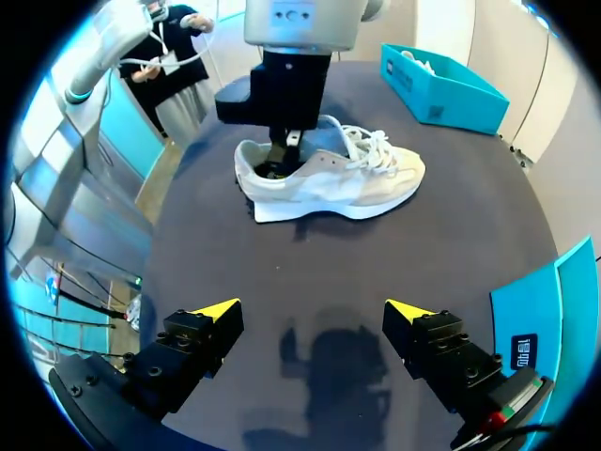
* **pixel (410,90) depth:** 37 centimetres
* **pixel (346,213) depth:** 29 centimetres
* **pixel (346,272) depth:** 26 centimetres
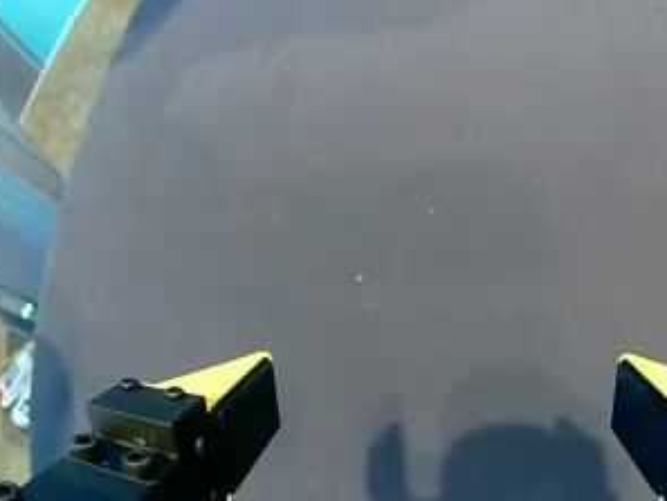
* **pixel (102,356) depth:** 34 centimetres
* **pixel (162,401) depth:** 9 centimetres
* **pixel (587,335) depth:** 23 centimetres
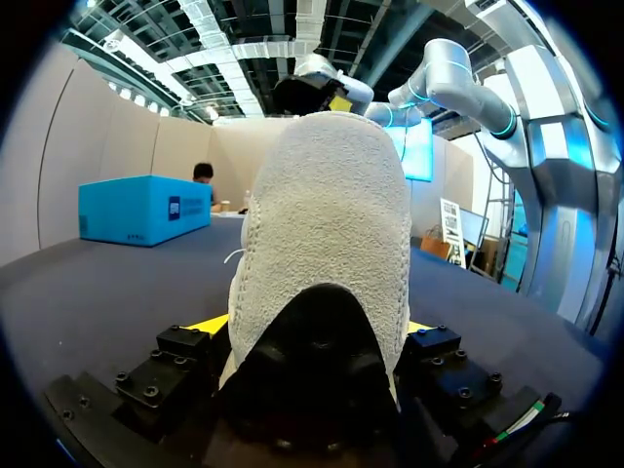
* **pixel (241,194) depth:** 238 centimetres
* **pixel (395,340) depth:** 6 centimetres
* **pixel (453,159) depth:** 211 centimetres
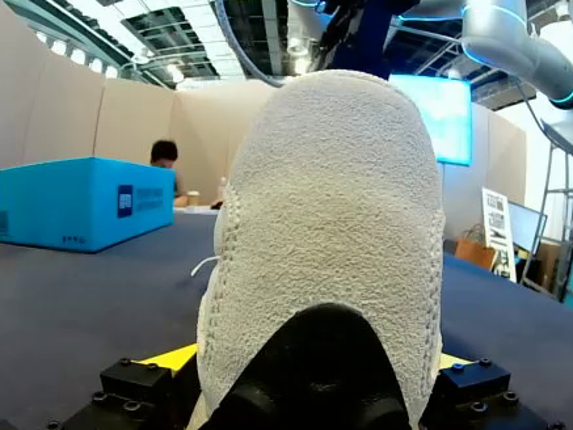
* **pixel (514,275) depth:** 162 centimetres
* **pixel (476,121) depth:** 199 centimetres
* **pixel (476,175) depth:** 202 centimetres
